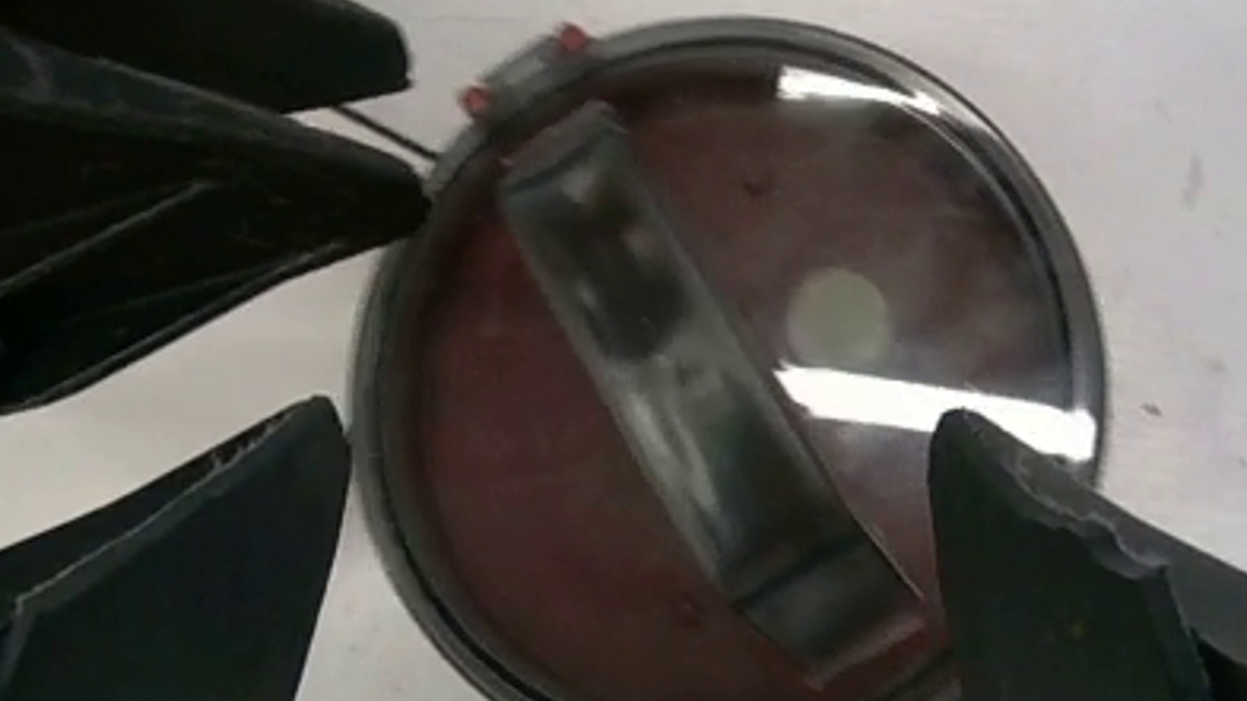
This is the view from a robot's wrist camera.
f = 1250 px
the lid handle tip-to-tip length ... 104mm
the lid handle - width ... 24mm
camera-to-lid handle distance ... 194mm
